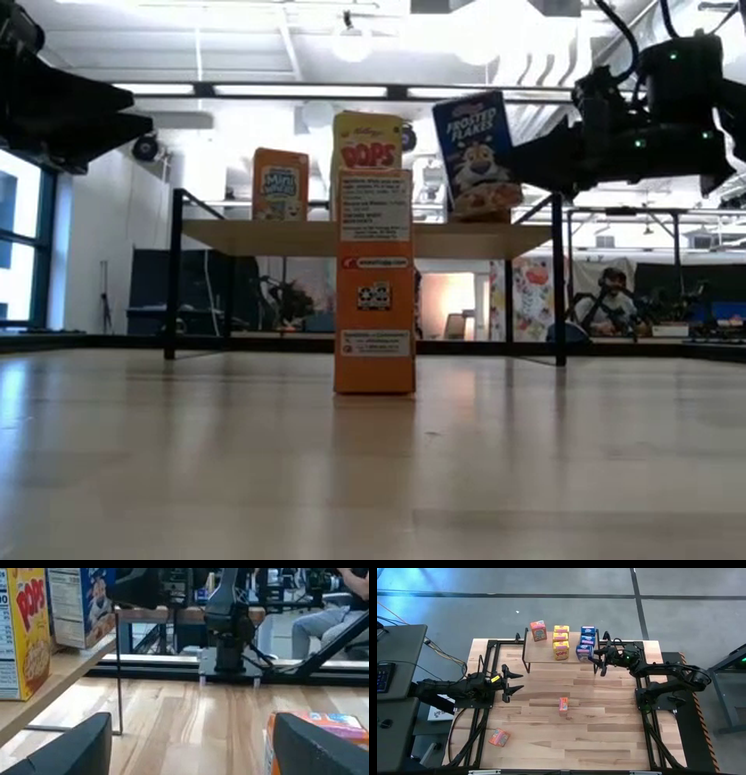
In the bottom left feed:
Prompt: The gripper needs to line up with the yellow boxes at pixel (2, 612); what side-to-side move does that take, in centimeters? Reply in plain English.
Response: The TCP must translate sideways to align with the yellow boxes at pixel (2, 612), by 12.5 centimeters left.

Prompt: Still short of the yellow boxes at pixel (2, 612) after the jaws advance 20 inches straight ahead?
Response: no

